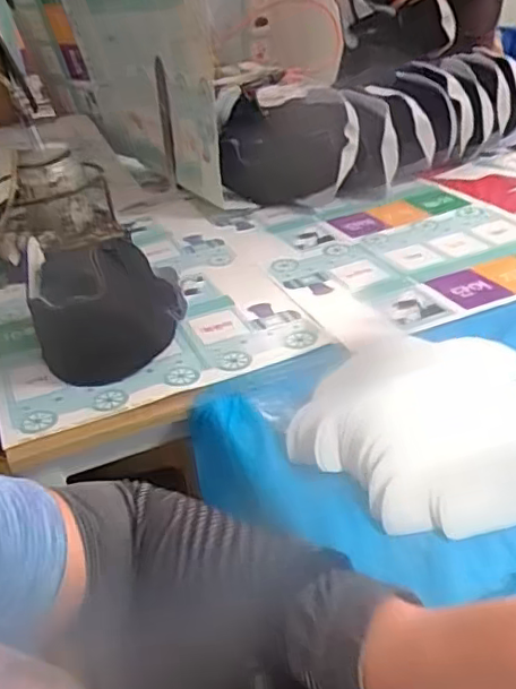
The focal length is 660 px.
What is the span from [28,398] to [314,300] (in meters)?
0.383

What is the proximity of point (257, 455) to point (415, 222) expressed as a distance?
56.7cm

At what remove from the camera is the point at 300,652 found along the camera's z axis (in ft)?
1.116

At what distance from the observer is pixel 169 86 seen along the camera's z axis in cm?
106.1

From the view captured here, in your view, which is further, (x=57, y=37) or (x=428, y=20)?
(x=428, y=20)

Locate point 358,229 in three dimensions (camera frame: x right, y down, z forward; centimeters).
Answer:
(15.3, -17.7, 104.8)

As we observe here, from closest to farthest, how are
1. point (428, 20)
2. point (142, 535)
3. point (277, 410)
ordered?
point (142, 535)
point (277, 410)
point (428, 20)

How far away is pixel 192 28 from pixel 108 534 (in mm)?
777

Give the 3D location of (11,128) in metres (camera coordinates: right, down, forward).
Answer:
(-0.464, -0.405, 1.227)

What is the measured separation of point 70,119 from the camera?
1.349 metres

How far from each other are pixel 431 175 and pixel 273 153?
34.2 cm

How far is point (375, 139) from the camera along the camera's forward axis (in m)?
1.108

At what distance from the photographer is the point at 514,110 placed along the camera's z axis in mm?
1251

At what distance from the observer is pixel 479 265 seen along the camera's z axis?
91.6 centimetres

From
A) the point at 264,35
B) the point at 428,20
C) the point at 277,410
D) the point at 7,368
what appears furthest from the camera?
the point at 264,35

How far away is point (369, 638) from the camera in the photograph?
1.071 feet

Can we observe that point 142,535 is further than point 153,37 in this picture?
No

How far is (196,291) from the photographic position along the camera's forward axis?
90.1 centimetres

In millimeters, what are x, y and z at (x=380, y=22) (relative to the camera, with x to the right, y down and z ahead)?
(248, -659, 1417)

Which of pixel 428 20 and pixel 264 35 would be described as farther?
pixel 264 35

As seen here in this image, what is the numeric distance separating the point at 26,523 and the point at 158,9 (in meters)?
0.827

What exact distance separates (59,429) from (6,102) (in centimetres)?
78.0

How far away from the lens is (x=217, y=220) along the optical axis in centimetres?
109.7
